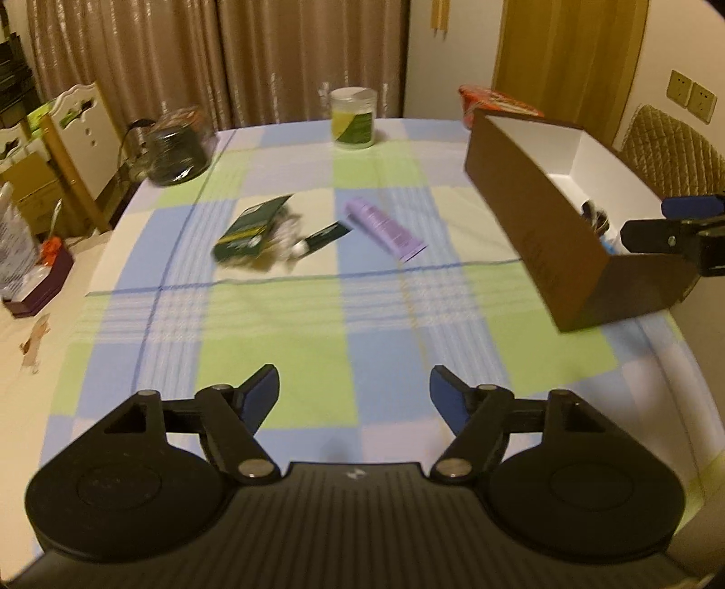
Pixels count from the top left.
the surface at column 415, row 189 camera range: 19.3 inches
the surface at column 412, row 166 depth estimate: 21.2 inches
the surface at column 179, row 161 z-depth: 19.3 inches
